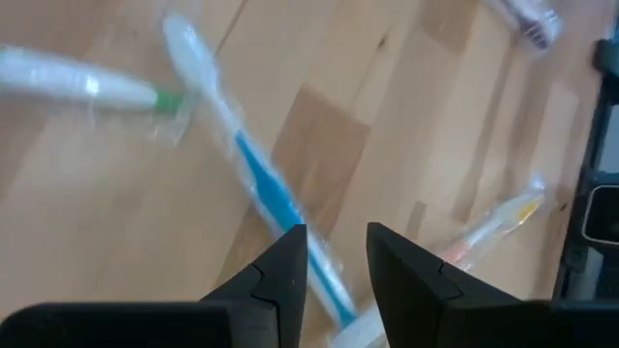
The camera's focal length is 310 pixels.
Estimate how far from the lens the toothbrush at column 40, row 73 is. [meters]
Answer: 0.118 m.
Relative to my fingertips, how far to the side is the toothbrush at column 40, row 73, in meters?
Answer: Left by 0.113 m.
In the robot's wrist image, does the tool tip move up or down to aim at the toothbrush at column 40, row 73?
Answer: Up.
